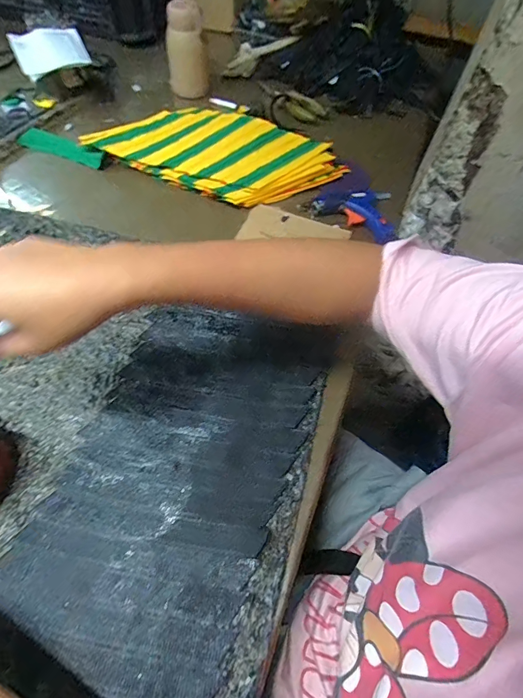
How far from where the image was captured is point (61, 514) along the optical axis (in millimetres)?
343

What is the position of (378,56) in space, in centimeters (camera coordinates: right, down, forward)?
(23.0, -57.4, 74.1)

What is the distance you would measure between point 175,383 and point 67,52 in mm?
627

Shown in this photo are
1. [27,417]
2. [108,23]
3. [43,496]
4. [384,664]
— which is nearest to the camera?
[384,664]

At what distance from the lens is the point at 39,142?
63.2 centimetres

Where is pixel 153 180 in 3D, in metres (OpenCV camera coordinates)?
(-0.177, -0.277, 0.621)

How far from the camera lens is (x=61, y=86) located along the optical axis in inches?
26.42

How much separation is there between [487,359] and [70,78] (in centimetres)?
83.0

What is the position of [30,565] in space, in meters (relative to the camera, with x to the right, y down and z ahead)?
(-0.195, 0.183, 0.318)

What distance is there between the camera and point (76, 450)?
0.375 metres

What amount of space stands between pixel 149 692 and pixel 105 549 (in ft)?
0.356

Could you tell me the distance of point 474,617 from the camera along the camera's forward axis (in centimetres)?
21.9

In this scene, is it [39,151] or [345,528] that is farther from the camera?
[39,151]

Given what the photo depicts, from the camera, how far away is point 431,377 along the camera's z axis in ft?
0.993

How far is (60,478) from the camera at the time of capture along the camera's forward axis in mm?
359

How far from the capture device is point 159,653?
0.296 m

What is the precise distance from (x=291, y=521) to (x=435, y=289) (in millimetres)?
245

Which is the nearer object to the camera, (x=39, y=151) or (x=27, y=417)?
(x=27, y=417)

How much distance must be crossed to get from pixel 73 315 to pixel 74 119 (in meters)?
0.644

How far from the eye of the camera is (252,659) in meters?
0.301

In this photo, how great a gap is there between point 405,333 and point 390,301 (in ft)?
0.090

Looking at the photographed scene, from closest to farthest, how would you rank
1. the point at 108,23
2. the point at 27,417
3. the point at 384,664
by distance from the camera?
the point at 384,664 → the point at 27,417 → the point at 108,23

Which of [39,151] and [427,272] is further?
[39,151]
